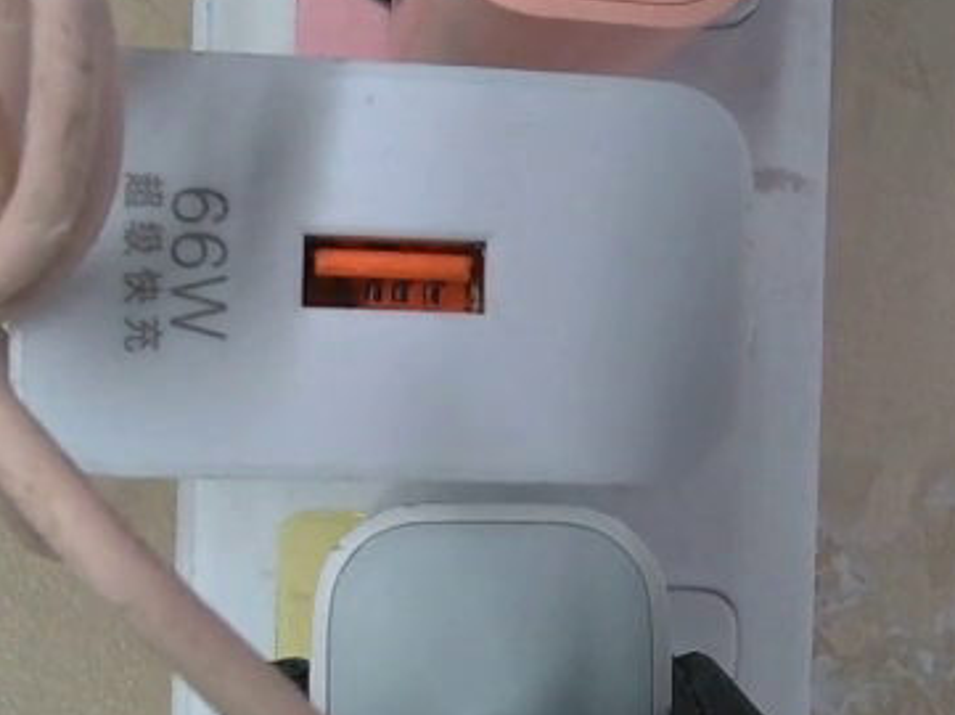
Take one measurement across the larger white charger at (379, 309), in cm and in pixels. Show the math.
Physical size ≈ 3.1 cm
Edges: (373, 477), (388, 64)
Size in the image = √((388 − 373)² + (477 − 64)²) = 413 px
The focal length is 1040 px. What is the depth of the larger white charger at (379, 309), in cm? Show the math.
Distance = focal length × physical size ÷ size in the image = 1040 × 3.1 ÷ 413 = 7.8 cm
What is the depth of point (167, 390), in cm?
7.6
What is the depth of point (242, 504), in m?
0.12
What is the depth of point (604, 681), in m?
0.09
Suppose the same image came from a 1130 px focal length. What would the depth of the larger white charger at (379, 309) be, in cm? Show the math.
Distance = focal length × physical size ÷ size in the image = 1130 × 3.1 ÷ 413 = 8.5 cm
